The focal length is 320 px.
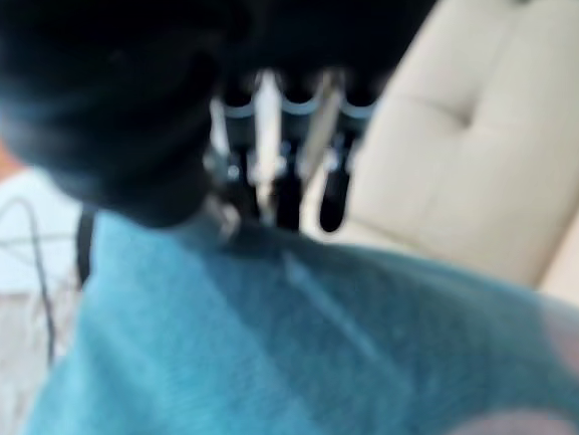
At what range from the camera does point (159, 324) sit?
84 millimetres

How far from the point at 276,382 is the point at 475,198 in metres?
0.453

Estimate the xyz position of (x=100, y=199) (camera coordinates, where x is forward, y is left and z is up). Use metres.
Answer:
(0.060, 0.036, 0.003)

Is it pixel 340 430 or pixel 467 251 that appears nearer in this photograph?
pixel 340 430

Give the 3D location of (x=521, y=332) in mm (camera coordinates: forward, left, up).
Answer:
(84, -60, -30)

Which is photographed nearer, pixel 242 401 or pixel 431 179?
pixel 242 401

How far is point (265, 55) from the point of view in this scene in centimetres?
7.4

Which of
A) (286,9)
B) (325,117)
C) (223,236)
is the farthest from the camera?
(325,117)

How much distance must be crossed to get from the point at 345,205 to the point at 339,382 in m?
0.066

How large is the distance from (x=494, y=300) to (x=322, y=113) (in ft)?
0.265

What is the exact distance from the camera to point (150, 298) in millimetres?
87

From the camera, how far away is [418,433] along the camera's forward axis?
7.0 centimetres

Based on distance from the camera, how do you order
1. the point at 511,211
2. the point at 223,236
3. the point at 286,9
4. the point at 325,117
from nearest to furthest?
the point at 286,9 < the point at 223,236 < the point at 325,117 < the point at 511,211

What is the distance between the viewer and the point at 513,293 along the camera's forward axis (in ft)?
0.304

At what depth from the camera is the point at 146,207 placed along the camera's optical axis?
0.065 metres

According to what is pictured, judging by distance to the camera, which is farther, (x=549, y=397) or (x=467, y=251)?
(x=467, y=251)

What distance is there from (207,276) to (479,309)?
0.073 m

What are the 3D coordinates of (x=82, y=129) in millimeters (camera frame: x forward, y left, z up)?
(49, 32, 14)

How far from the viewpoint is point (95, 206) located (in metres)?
0.062

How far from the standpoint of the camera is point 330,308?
81 mm

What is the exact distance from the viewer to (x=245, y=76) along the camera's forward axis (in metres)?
0.086

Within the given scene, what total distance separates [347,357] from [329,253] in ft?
0.089

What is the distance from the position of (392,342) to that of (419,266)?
2.5 cm
